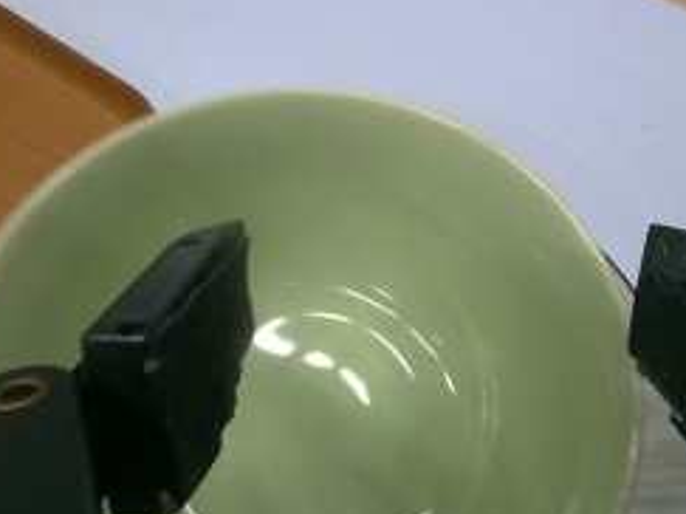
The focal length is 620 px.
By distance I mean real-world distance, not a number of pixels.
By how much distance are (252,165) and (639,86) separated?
194mm

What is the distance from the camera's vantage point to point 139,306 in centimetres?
7.5

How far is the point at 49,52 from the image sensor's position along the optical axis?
9.30 inches

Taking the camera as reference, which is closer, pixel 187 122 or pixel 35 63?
pixel 187 122

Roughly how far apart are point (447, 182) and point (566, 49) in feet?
0.53

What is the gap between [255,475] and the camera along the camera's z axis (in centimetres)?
16.3

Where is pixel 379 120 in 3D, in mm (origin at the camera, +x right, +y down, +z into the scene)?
(9, -33, 146)

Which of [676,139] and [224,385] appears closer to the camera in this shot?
[224,385]

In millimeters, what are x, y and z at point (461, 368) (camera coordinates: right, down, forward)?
(32, 30, 166)

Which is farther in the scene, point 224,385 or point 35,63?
point 35,63

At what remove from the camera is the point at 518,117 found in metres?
0.24

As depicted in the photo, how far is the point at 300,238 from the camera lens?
0.17 meters

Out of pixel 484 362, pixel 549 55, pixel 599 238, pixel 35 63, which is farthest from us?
pixel 549 55

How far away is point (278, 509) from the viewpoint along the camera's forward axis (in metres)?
0.16

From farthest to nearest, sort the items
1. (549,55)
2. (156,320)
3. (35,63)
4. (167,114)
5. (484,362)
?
(549,55) → (35,63) → (484,362) → (167,114) → (156,320)

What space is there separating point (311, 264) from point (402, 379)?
4.2 cm

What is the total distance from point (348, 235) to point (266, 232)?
2.2 centimetres

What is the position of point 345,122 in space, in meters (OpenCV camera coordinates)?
(0.001, -0.033, 0.148)

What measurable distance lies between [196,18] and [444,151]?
0.17 m

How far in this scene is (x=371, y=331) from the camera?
0.18 metres

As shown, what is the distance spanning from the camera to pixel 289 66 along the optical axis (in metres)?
0.25

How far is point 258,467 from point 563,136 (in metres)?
0.17

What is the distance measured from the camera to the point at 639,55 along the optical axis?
0.27 meters
